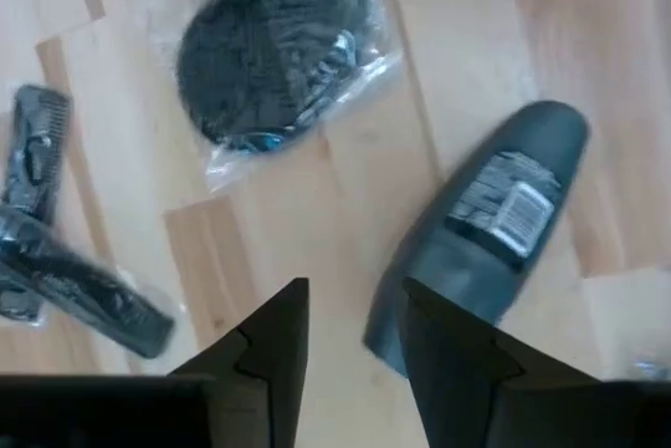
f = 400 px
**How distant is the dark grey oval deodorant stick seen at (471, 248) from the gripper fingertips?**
5.0 cm.

